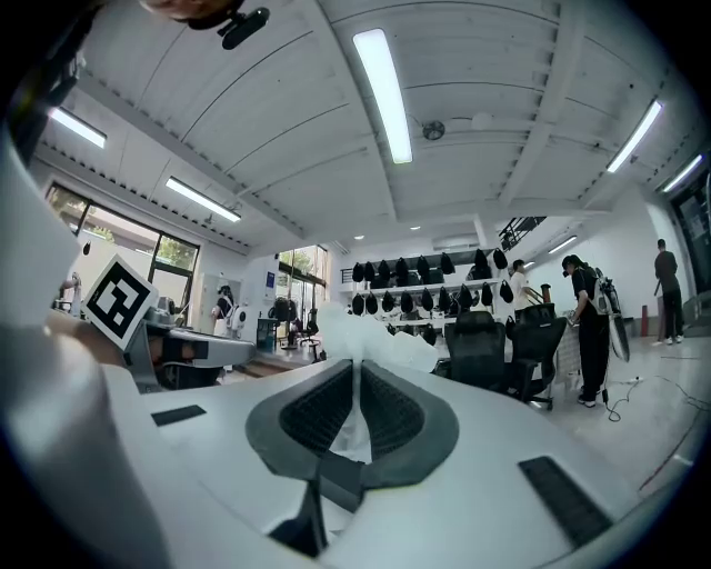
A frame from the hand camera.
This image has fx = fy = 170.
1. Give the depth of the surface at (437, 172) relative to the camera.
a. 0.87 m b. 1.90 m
b
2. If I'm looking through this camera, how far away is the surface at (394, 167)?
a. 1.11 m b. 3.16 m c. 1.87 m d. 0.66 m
c
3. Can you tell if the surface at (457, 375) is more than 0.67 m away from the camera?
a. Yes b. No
a
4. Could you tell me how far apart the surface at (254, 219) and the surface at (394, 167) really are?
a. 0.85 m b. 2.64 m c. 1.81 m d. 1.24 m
b
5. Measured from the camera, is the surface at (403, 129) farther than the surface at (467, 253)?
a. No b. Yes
a
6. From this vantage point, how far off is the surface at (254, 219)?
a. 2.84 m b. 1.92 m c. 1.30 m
a
